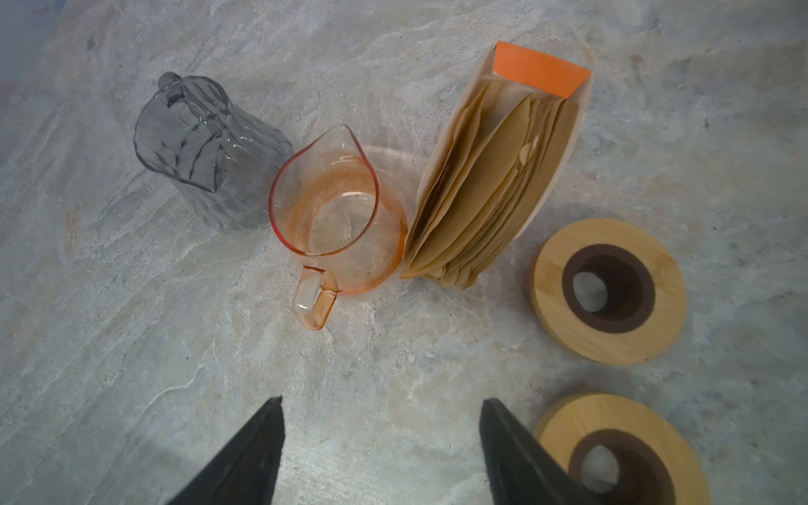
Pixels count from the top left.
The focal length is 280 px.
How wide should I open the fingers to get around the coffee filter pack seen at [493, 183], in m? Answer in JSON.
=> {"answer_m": 0.07}
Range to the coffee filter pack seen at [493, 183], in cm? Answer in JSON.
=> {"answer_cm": 17}
